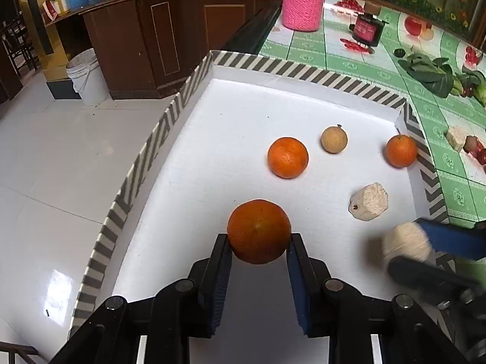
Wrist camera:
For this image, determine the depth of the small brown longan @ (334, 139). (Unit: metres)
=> It's roughly 0.191 m from the lens.
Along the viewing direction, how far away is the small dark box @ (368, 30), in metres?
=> The camera is 0.356 m from the small dark box @ (368, 30).
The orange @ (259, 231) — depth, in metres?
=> Around 0.107 m.
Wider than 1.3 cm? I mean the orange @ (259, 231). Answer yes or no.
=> yes
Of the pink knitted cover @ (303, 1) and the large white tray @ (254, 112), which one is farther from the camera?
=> The pink knitted cover is the more distant one.
